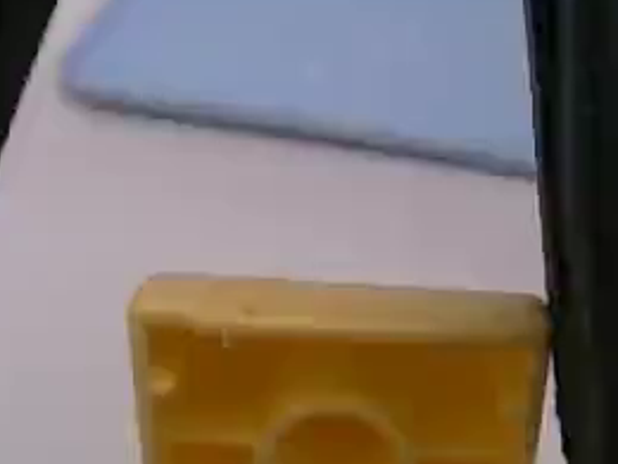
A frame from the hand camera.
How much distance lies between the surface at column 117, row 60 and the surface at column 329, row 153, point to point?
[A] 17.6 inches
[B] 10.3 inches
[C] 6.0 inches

[C]

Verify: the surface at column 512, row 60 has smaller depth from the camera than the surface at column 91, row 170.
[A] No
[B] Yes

[A]

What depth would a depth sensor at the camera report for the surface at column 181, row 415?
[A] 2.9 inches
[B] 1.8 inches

[A]

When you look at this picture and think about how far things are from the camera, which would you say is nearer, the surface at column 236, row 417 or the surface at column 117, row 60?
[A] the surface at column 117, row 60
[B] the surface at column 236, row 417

[B]

